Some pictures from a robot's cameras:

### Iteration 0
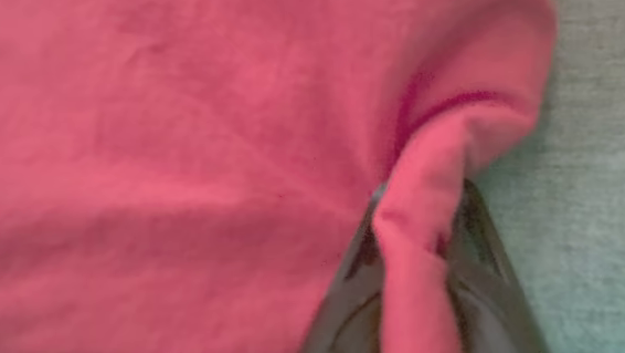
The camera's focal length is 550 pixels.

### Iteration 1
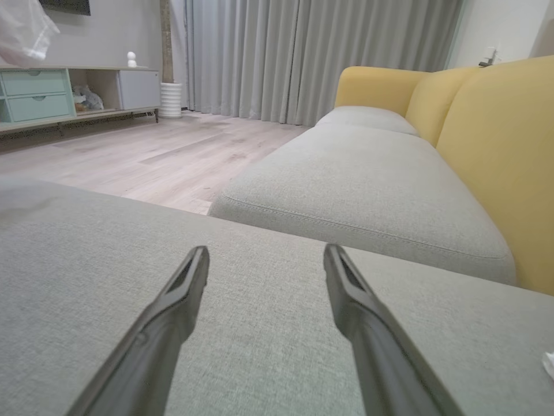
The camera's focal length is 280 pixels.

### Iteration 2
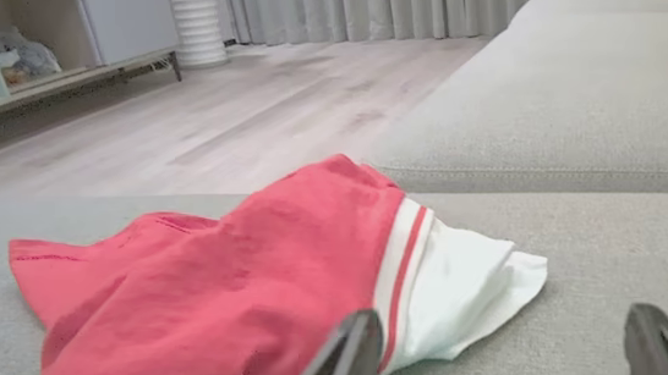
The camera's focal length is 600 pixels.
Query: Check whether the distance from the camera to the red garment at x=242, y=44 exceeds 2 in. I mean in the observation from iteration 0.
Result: yes
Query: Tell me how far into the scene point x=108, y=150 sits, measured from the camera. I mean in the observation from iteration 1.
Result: Somewhere near 75.2 in.
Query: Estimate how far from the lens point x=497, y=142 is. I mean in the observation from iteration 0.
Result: 3.5 in.
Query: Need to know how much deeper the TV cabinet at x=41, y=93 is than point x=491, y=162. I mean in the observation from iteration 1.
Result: Something like 40.5 in.
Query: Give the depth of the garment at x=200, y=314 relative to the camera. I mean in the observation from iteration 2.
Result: About 9.4 in from the camera.
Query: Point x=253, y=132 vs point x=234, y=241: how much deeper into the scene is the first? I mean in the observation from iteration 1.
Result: Point x=253, y=132 is 102.9 in farther back.
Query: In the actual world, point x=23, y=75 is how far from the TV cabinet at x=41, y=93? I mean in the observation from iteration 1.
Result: It comes to 5.4 in.
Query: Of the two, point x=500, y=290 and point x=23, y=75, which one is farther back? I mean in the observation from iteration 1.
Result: point x=23, y=75
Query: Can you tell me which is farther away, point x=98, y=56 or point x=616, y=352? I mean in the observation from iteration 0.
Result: Point x=98, y=56 is further away.
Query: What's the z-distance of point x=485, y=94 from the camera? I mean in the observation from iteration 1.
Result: 37.1 in or so.
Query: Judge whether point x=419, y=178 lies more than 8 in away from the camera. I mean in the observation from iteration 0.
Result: no
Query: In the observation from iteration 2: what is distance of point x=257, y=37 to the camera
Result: 168.1 in.
